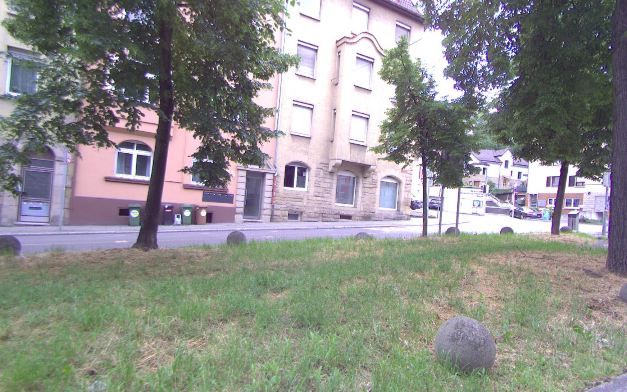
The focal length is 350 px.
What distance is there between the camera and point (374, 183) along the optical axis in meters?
22.4

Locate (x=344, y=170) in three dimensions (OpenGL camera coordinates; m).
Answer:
(1.90, 1.51, -21.78)

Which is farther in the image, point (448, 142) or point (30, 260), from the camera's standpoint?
point (448, 142)

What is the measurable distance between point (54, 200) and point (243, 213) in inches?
316

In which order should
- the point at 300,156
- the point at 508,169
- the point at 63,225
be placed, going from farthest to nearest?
the point at 508,169 → the point at 300,156 → the point at 63,225

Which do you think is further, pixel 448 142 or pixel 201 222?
pixel 201 222

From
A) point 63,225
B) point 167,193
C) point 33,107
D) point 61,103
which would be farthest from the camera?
point 167,193

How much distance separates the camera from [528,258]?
24.1 feet

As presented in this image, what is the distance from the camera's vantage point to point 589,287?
542 cm

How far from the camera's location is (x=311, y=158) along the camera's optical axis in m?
20.3

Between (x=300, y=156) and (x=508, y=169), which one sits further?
(x=508, y=169)

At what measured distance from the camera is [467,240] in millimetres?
9958

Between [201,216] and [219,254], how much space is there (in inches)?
404

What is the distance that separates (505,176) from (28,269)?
264 feet

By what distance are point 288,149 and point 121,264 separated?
14.4m

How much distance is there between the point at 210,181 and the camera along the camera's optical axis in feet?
21.9

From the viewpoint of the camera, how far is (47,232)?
12.4m

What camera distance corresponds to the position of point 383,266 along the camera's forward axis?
602 cm

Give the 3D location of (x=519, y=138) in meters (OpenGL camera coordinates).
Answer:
(5.02, 1.35, -8.58)

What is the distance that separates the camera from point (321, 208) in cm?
2062

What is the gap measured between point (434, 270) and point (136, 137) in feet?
48.0

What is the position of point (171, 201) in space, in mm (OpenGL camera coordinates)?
(-6654, -245, -16759)

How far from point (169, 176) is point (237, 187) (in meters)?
3.24
